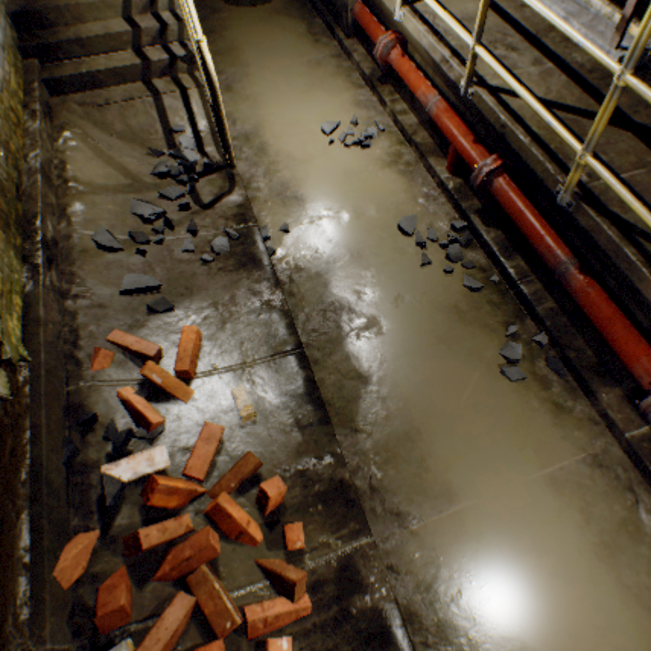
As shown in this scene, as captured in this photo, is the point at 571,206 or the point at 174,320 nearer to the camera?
the point at 571,206

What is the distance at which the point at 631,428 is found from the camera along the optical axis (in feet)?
9.54

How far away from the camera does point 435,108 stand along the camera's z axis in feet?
13.5

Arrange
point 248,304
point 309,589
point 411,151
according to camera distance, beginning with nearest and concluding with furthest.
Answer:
point 309,589
point 248,304
point 411,151

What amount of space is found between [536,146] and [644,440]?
1944 millimetres

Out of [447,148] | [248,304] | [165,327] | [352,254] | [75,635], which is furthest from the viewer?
[447,148]

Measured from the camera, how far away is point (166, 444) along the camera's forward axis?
9.18 ft

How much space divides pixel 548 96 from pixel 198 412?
10.6 ft

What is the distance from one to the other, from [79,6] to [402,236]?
3.47m

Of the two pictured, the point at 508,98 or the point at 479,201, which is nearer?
the point at 508,98

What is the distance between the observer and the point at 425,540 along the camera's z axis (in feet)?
8.99

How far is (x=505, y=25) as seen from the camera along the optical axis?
3.93 metres

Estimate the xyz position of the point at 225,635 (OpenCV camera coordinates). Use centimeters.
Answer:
(-44, 139, 227)

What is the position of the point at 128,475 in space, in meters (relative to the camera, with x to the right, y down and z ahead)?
(-1.00, 0.76, 2.56)

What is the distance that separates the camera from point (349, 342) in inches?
136

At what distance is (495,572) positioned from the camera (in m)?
2.64

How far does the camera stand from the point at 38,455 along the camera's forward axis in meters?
2.35

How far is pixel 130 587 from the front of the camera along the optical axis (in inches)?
89.8

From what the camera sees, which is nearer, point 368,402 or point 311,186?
point 368,402

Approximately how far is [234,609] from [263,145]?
3877 millimetres

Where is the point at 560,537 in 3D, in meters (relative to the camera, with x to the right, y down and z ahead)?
(1.33, 1.19, 2.72)

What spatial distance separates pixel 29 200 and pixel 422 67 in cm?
354

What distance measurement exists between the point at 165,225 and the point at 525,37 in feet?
10.8
